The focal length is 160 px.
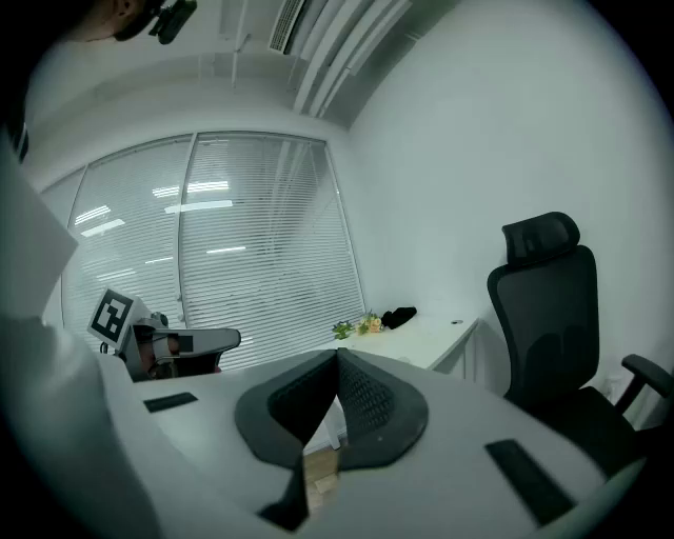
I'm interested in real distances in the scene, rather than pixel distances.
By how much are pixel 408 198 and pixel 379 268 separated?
54.5 centimetres

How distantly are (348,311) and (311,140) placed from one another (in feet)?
4.84

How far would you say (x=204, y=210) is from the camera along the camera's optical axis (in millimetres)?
744

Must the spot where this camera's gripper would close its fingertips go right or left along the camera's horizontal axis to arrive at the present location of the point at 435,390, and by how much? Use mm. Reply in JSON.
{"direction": "right", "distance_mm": 49}

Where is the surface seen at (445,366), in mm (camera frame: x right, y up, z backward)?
(479, -433, -556)

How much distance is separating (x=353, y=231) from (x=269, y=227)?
23.11 inches

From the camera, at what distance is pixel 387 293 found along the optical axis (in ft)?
3.82

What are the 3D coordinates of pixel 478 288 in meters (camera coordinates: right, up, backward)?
(0.733, -0.104, -0.664)

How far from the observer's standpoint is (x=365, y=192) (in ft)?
4.33

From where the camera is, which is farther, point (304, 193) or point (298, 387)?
point (304, 193)

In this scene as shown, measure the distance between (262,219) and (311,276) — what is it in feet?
1.53

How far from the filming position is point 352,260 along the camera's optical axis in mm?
1122

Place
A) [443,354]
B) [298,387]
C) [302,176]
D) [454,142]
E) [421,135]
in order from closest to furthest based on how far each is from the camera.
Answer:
[298,387], [443,354], [454,142], [421,135], [302,176]

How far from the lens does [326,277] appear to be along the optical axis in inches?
40.87

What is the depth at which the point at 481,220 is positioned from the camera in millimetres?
611

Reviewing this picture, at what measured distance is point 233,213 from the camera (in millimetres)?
822

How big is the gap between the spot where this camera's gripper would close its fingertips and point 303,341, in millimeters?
877

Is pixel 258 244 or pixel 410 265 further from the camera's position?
pixel 410 265

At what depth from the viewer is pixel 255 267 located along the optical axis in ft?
2.75

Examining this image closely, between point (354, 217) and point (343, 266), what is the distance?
394 millimetres

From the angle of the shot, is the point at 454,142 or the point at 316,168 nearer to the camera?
the point at 454,142

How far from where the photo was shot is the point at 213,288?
71.3 centimetres

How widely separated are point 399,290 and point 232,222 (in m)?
1.22

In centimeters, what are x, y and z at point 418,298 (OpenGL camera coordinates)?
(56.0, -20.4, -101.9)

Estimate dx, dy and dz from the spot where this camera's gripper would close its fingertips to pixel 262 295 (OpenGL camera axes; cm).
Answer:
(-40.6, -9.3, -72.2)

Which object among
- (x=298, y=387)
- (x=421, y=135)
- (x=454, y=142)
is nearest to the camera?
(x=298, y=387)

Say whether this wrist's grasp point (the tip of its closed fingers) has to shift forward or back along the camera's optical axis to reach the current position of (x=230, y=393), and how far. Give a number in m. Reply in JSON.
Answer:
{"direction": "back", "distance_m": 0.058}
